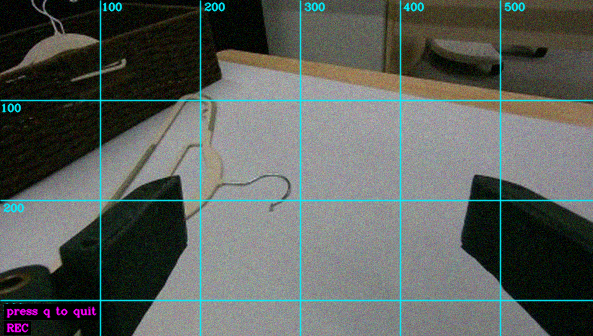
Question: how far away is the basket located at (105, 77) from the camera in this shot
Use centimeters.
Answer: 40.1 cm.

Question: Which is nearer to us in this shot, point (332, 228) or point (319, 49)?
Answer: Point (332, 228).

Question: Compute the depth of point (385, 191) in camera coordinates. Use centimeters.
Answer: 29.6 cm.

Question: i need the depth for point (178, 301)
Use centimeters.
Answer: 23.6 cm.

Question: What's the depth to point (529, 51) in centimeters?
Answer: 180.9 cm.

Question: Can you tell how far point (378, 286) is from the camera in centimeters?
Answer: 22.5 cm.

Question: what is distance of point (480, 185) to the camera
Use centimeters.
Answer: 8.3 cm.

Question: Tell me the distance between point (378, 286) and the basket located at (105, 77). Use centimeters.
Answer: 41.6 cm.

